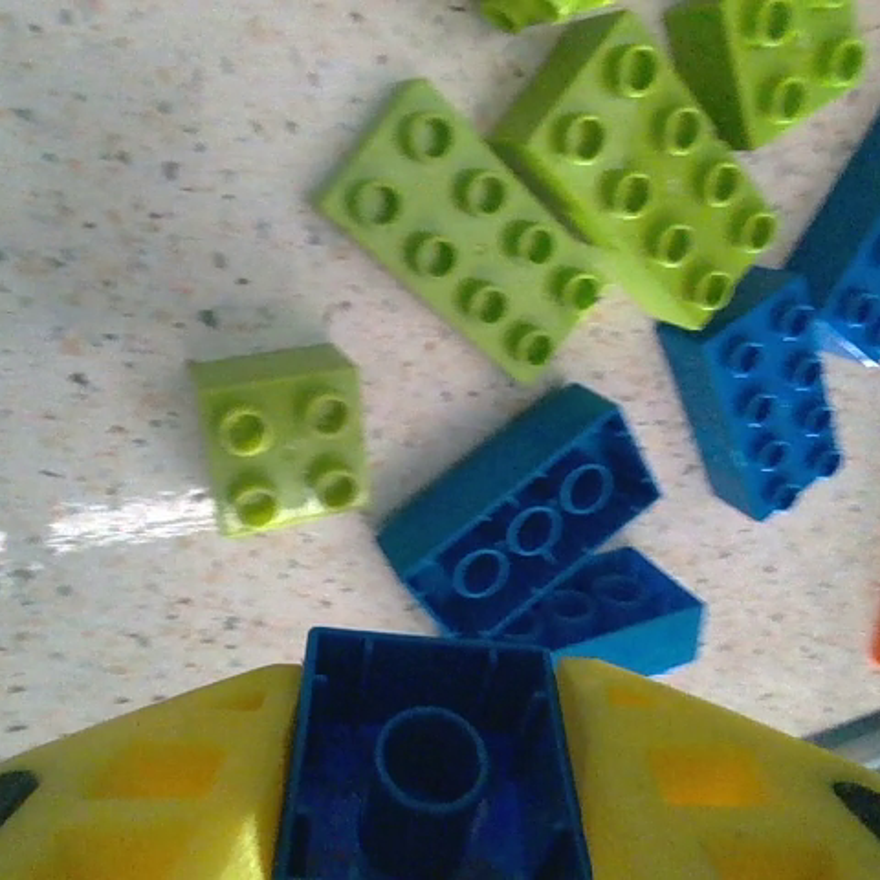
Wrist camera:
To slide the small blue brick at <745, 371> toward the lime brick at <607, 129>, which way should I push it, left or right, from the camera's view?
Left.

Would a gripper entering from the right border of the photo reach the small blue brick at <745, 371> sooner than one entering from the left border?
Yes.

In OpenGL-style texture coordinates with v = 0 at the bottom of the image, which has the smaller v, the small blue brick at <745, 371> or the lime brick at <607, 129>?
The small blue brick.

